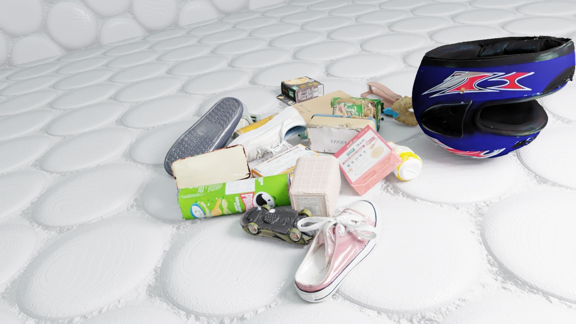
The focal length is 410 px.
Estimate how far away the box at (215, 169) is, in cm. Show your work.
Edge pixels: (173, 176), (247, 160)
Real span across the view ≈ 17.2 cm
Span in the image = √((247 − 173)² + (176 − 160)²) = 76 px
Depth = focal length × real span ÷ span in the image = 410 × 17.2 ÷ 76 = 92.8 cm
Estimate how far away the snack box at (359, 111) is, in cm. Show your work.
Edge pixels: (330, 105), (381, 111)
Real span across the view ≈ 13.4 cm
Span in the image = √((381 − 330)² + (111 − 105)²) = 51 px
Depth = focal length × real span ÷ span in the image = 410 × 13.4 ÷ 51 = 107.7 cm
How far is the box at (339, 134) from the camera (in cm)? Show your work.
Edge pixels: (307, 124), (376, 130)
Real span across the view ≈ 17.0 cm
Span in the image = √((376 − 307)² + (130 − 124)²) = 69 px
Depth = focal length × real span ÷ span in the image = 410 × 17.0 ÷ 69 = 101.0 cm
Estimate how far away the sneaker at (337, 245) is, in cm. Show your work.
Edge pixels: (370, 202), (302, 298)
Real span across the view ≈ 20.1 cm
Span in the image = √((370 − 302)² + (298 − 202)²) = 118 px
Depth = focal length × real span ÷ span in the image = 410 × 20.1 ÷ 118 = 69.8 cm
